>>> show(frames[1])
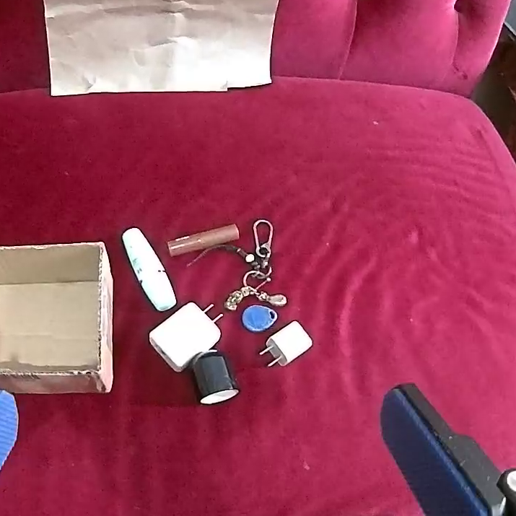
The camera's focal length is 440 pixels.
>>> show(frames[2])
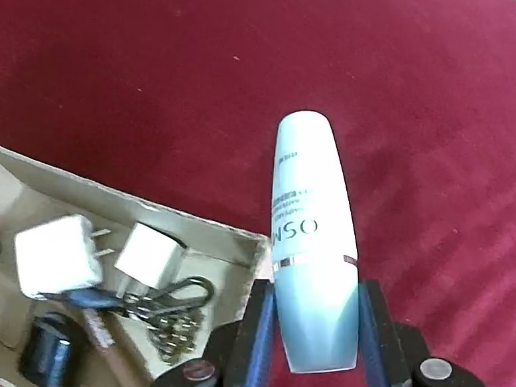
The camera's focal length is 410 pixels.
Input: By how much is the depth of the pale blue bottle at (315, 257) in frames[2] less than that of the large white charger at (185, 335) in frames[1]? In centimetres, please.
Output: 27.2 cm
